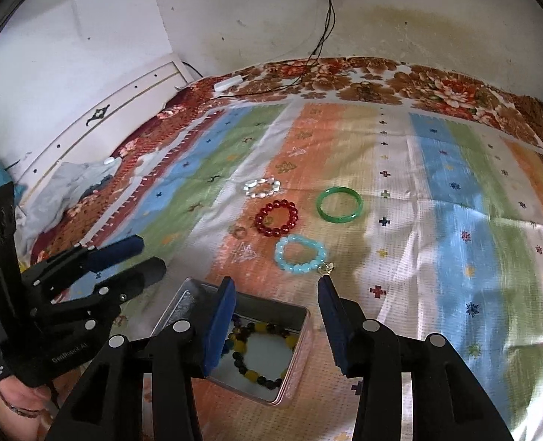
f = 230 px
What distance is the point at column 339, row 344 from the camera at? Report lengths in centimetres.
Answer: It's 7.5 centimetres away.
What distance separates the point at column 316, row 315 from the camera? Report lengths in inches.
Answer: 9.5 inches or so.
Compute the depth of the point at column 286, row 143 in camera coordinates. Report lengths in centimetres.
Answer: 50.7 centimetres from the camera.
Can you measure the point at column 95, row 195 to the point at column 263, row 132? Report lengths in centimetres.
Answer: roughly 56.0 centimetres
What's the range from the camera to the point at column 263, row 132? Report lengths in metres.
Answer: Maybe 0.564 metres.
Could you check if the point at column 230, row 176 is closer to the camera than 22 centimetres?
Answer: nope
